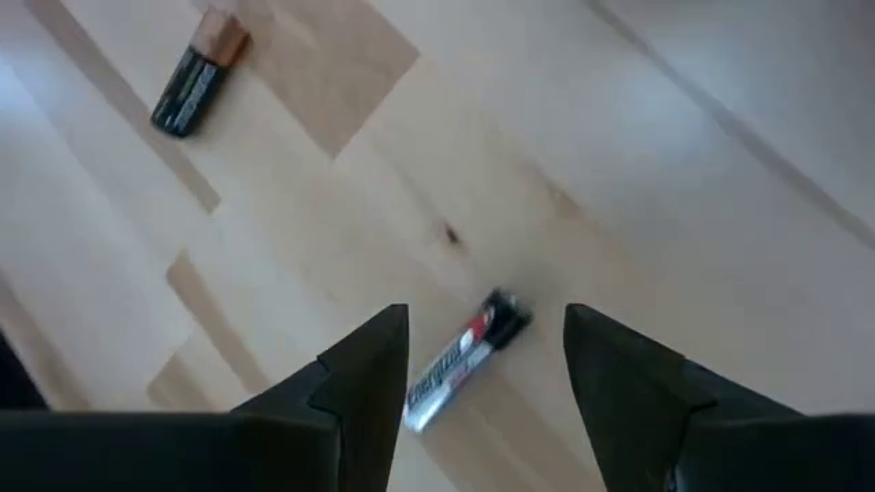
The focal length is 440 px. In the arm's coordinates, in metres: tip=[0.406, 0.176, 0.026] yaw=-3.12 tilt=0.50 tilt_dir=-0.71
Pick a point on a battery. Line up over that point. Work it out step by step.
Battery: pixel (502, 316)
Going straight down, the gripper lands at: (506, 309)
Offset right in the picture ~ -0.001 m
Offset up in the picture ~ -0.002 m
Picture right, in the arm's axes = (cos(yaw), sin(yaw)) = (cos(-3.12), sin(-3.12)) = (-1.000, -0.022)
Picture up, in the arm's axes = (-sin(yaw), cos(yaw)) = (0.022, -1.000)
Move = offset right * picture right + offset up * picture up = -0.001 * (-1.000, -0.022) + (-0.002) * (0.022, -1.000) = (0.001, 0.002) m
New position = tip + move = (0.406, 0.176) + (0.001, 0.002) = (0.407, 0.178) m
Distance to move = sqrt(0.001**2 + 0.002**2) = 0.002 m
Lined up before the move (within 0.02 m)? 0.002 < 0.02, so yes
